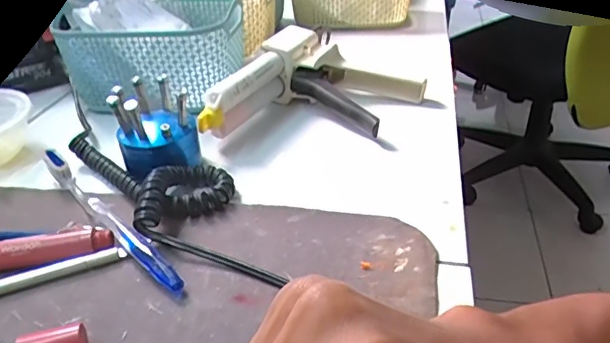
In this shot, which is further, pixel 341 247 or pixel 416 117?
pixel 416 117

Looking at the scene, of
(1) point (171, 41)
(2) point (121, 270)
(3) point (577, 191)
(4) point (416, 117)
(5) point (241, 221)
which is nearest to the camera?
(2) point (121, 270)

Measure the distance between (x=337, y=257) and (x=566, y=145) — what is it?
5.003ft

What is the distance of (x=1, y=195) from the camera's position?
39.2cm

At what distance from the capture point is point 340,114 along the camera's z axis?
17.74 inches

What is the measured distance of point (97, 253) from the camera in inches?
12.43

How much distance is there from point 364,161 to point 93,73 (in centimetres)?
25.9

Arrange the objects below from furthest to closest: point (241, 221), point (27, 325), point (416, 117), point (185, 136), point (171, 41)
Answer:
1. point (416, 117)
2. point (171, 41)
3. point (185, 136)
4. point (241, 221)
5. point (27, 325)

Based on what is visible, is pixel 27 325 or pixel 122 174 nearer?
pixel 27 325

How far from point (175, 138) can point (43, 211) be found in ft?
0.342

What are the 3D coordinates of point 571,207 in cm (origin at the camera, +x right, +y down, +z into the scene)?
(74.8, 10.2, 146.4)

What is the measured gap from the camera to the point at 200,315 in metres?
0.282

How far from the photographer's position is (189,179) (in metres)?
0.381

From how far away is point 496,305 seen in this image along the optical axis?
1.239 metres

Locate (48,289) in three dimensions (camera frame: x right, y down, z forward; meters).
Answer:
(-0.149, 0.069, 0.302)

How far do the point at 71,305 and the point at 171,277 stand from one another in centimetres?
5.8

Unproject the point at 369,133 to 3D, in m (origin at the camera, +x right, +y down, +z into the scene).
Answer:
(0.053, -0.032, 0.430)

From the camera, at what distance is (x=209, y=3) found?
541 mm

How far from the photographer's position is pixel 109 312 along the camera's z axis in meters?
0.286

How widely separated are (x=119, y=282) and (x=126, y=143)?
0.117 m

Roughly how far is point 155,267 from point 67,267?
0.056m

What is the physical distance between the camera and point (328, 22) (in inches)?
27.07

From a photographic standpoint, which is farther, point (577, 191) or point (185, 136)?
point (577, 191)
